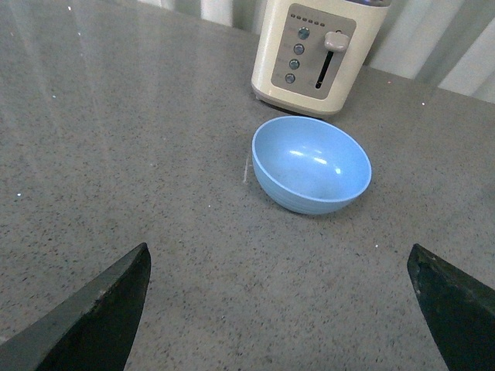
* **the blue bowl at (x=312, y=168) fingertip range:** 304 mm
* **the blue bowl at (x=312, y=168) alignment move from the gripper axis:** right: 74 mm, then down: 103 mm
